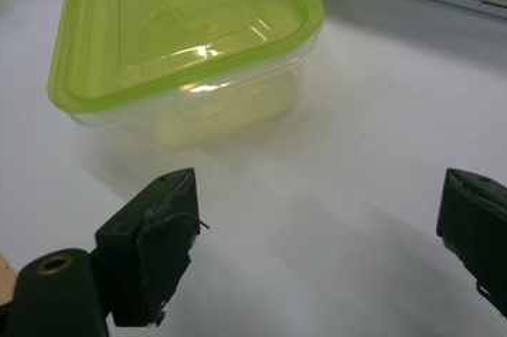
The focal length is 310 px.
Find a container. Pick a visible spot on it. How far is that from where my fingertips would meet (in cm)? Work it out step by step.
Where the fingertips would meet: at (315, 184), depth ≈ 11.2 cm
Container: at (215, 71), depth ≈ 10.8 cm
Ahead = object depth − fingertip depth = 10.8 − 11.2 = -0.4 cm
Right of the fingertips ≈ -3.5 cm
Down from the fingertips ≈ -4.0 cm
Straight-line distance = √(ahead² + right² + down²) = √((-0.4)² + (-3.5)² + (-4.0)²) = 5.3 cm
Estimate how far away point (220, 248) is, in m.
0.130
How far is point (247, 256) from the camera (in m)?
0.127
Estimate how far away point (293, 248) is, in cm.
12.5
